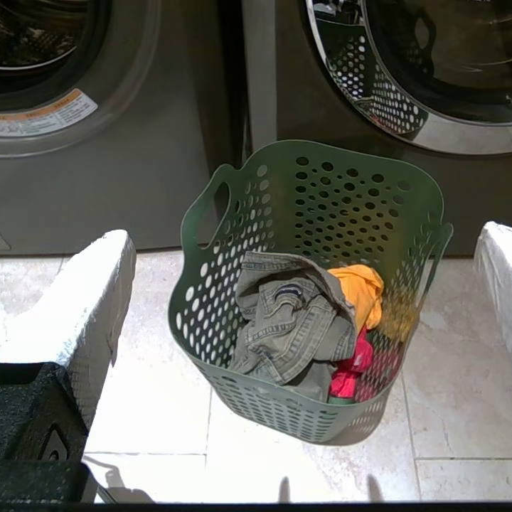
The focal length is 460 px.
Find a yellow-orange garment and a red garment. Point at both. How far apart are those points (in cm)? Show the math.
Yellow-orange garment: at (360, 279), depth: about 79.8 cm
Red garment: at (360, 361), depth: about 73.0 cm
Offset across the image: about 12.8 cm
Depth offset = 79.8 - 73.0 = 6.8 cm
Total distance = sqrt(offset across the image^2 + depth offset^2) = sqrt(12.8^2 + 6.8^2) = 14.5 cm
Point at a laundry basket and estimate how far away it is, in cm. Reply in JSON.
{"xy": [334, 205], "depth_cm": 78.3}
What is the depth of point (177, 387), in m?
0.810
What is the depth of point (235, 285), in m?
0.751
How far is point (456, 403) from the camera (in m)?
0.783
